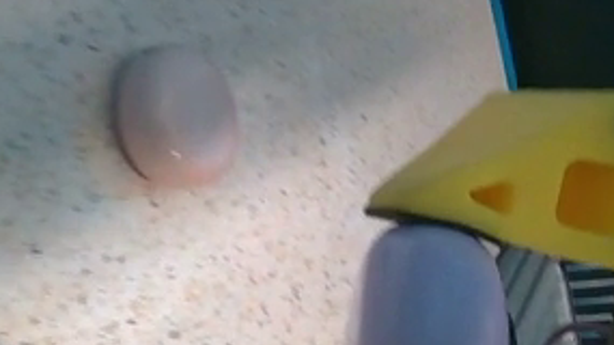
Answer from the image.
> Is the pink case small enough across to fit a 9cm opening?
Yes.
> Depth reading at the pink case? I need it in centimetres.
Estimated at 26.5cm.
